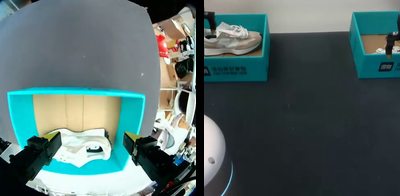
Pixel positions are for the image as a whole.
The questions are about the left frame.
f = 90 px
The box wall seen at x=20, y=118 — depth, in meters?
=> That's 0.19 m.
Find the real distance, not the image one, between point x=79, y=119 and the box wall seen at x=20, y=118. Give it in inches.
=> roughly 9 in
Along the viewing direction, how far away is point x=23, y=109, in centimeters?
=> Around 21 cm.
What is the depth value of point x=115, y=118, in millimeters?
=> Looks like 341 mm.
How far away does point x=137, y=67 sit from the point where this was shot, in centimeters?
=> Approximately 33 cm.
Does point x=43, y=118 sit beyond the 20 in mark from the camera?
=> no
